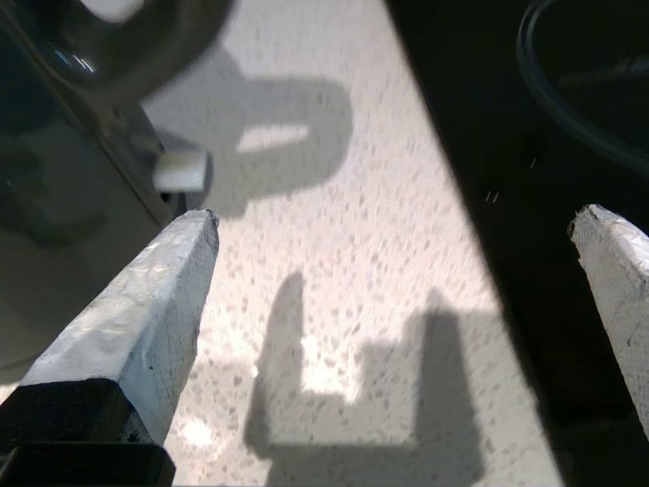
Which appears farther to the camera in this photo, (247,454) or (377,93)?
(377,93)

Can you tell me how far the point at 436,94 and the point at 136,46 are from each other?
179 mm

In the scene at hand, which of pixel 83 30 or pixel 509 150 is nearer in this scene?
pixel 83 30

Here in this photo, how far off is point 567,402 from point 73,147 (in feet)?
0.638

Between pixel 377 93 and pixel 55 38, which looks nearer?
pixel 55 38

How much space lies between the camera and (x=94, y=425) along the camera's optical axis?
73 mm

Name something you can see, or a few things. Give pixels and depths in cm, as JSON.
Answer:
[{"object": "pale switch", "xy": [181, 169], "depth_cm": 19.0}]

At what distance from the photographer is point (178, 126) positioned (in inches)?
10.48

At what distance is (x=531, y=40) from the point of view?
0.924 ft

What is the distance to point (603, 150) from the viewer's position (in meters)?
0.235

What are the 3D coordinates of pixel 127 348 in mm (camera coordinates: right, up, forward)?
(-35, -19, 86)

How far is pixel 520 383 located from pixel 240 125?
0.191m

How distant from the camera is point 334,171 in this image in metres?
0.242

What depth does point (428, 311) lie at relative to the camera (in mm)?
200

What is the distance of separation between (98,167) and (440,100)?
0.181m

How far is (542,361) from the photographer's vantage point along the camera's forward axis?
0.184 metres

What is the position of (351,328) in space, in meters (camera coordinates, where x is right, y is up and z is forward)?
(0.012, -0.036, 0.199)

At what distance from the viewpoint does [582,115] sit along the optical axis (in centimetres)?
24.9
